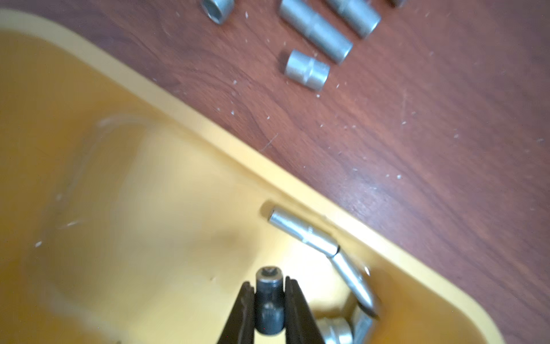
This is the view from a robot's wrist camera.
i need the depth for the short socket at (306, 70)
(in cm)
That's 10.9 centimeters.

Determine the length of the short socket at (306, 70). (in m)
I'd say 0.024 meters.

